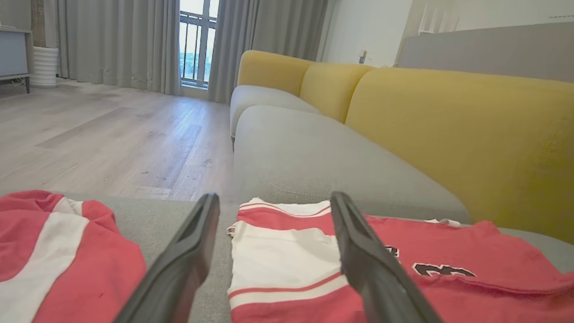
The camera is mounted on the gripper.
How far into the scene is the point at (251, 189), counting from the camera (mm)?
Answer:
about 663 mm
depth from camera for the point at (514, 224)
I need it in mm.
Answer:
about 695 mm
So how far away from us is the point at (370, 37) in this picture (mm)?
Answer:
about 2234 mm
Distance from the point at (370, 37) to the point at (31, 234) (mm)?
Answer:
about 2402 mm
